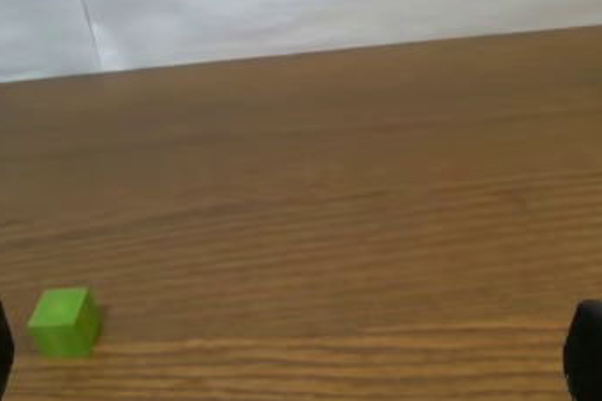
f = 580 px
Prompt: Which side would I find the green cube on relative to my fingers, left or right?
Response: left

Prompt: what's the forward distance to the green cube from the fingertips along the gripper's pointing direction
Response: 15.6 centimetres

